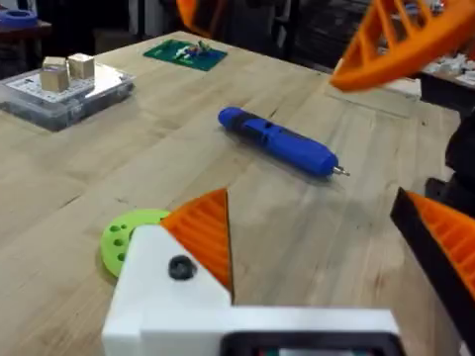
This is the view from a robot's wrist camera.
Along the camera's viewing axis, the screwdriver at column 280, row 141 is 50.7 cm out.
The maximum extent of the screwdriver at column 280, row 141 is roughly 20.9 cm.
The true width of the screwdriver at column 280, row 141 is 4.4 cm.
